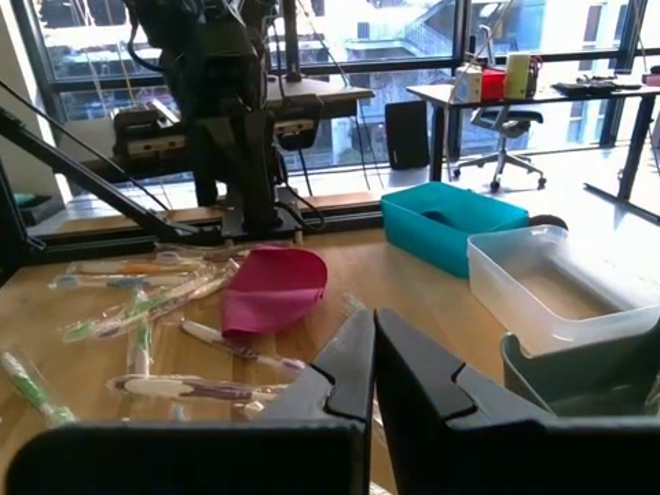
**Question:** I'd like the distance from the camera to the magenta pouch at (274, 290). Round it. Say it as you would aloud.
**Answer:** fifty-three centimetres

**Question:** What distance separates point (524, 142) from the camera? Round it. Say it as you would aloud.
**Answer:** three hundred eighty-nine centimetres

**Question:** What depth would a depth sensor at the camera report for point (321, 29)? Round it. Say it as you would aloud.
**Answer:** three hundred thirty-five centimetres

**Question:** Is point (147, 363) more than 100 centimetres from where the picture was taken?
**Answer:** no

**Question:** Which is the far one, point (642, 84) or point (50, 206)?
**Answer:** point (50, 206)

